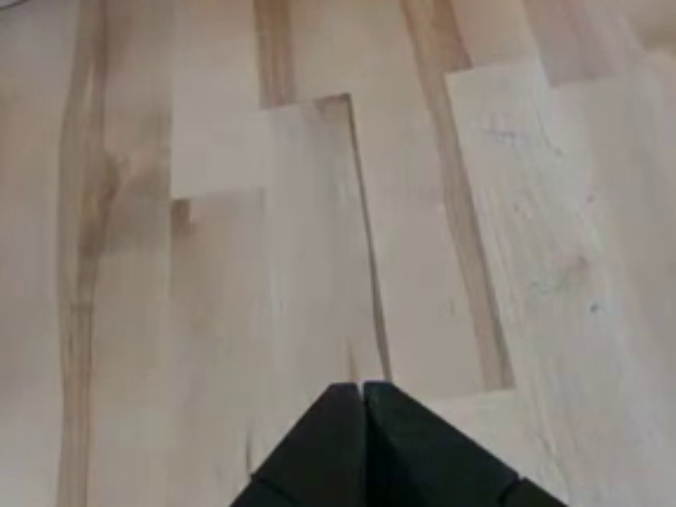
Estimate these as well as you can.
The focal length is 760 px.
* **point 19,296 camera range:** 32.9 cm
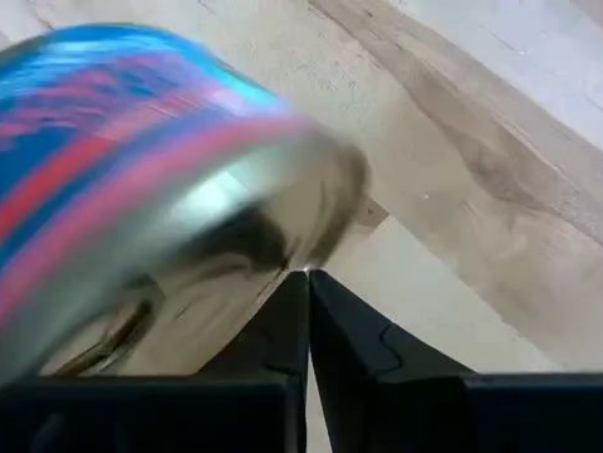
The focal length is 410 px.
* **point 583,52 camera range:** 13.1 cm
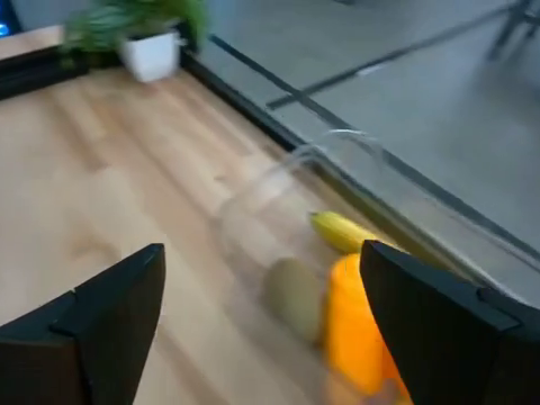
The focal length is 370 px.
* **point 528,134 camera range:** 203.8 cm
